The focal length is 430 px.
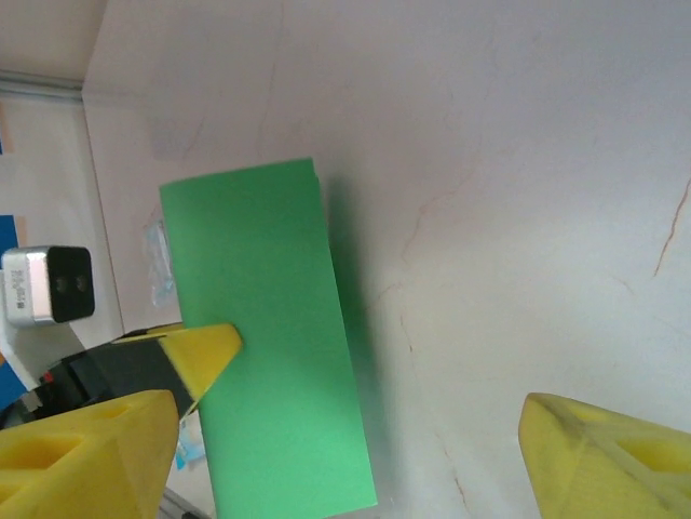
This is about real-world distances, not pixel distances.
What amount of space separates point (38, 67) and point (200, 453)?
2.363ft

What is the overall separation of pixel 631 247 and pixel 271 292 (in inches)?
6.39

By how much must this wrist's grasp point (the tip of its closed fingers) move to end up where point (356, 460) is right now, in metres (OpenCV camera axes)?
(0.006, 0.076, 0.137)

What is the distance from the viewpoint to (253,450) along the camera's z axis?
0.226 m

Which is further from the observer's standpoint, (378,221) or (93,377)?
(378,221)

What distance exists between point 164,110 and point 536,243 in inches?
17.36

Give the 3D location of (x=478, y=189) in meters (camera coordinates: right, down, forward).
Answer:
(0.061, -0.031, 0.191)

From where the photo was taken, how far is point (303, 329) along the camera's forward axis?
0.228 m

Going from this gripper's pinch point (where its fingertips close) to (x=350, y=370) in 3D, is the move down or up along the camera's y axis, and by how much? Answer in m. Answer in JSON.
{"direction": "down", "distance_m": 0.026}

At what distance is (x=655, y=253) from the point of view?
0.469ft

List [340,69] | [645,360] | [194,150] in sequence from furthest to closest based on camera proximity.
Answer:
[194,150]
[340,69]
[645,360]

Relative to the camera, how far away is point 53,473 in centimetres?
6.0

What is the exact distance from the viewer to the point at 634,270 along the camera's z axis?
149mm

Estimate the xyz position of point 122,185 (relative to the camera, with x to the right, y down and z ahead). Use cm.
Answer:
(-33.8, -11.3, 64.5)

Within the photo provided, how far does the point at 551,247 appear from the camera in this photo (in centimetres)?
17.0

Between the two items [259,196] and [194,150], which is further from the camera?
[194,150]

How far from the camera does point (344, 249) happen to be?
266 millimetres

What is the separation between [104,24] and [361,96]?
0.594m

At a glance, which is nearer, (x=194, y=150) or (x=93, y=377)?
(x=93, y=377)

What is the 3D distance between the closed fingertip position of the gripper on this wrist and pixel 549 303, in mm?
115

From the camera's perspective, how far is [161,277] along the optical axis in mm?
524

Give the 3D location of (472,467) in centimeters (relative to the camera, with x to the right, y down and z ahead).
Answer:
(6.5, 10.4, 21.2)

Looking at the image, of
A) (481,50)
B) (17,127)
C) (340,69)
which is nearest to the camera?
(481,50)

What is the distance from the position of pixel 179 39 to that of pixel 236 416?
37.6cm

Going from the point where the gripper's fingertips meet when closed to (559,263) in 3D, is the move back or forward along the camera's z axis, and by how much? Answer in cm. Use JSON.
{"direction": "forward", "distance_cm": 7.4}

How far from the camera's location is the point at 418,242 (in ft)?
0.726

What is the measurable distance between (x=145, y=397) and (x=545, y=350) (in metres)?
0.155
